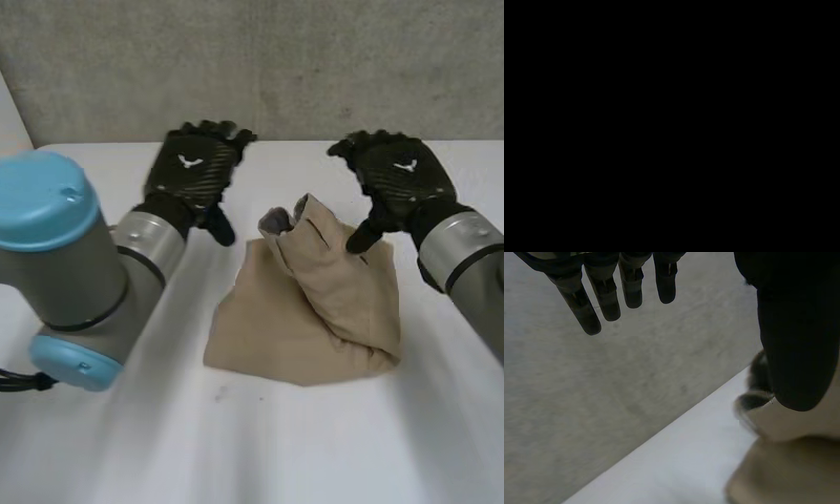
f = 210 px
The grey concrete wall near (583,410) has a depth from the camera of 56.9 cm.
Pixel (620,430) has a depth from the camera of 60.8 cm.
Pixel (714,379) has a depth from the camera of 77.0 cm.
